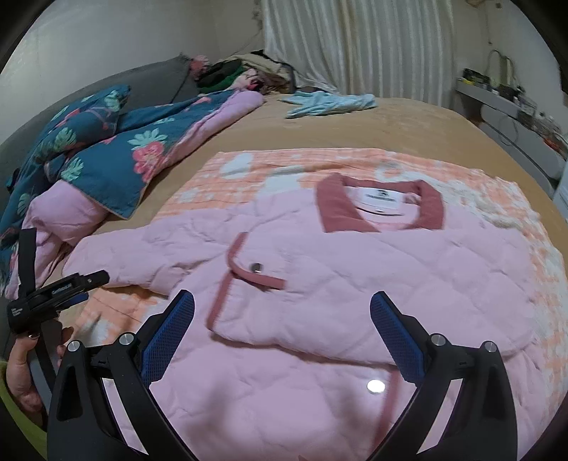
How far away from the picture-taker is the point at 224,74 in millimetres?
1499

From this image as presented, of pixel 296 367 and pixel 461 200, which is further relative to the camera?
pixel 461 200

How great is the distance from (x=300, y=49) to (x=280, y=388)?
2775 mm

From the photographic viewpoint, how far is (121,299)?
0.974 feet

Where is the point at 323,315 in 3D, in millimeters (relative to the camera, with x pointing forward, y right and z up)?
(194, 39, -77)

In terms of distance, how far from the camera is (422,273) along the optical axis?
0.672ft

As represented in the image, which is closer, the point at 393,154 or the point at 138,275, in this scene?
the point at 138,275

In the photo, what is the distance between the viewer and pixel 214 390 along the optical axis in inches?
6.59

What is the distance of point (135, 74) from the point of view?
3.451ft

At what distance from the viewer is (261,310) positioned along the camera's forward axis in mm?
216

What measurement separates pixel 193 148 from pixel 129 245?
52.7cm

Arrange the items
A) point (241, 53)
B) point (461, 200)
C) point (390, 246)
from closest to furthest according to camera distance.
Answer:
point (390, 246) → point (461, 200) → point (241, 53)

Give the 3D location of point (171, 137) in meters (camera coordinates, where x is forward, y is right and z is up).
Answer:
(0.634, -0.384, 0.332)

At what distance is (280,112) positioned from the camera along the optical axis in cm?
101.6

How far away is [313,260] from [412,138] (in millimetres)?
657

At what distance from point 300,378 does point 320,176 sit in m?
0.412

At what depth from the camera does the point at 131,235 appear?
0.404 meters

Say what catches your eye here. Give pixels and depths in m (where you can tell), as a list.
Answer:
- dark pink collar (339, 205): 0.342 m
- light blue garment (329, 103): 0.894 m
- shelf (514, 106)
- snap buttons (375, 386): 0.156 m
- curtains (355, 46)
- pink quilted jacket (372, 283): 0.208 m
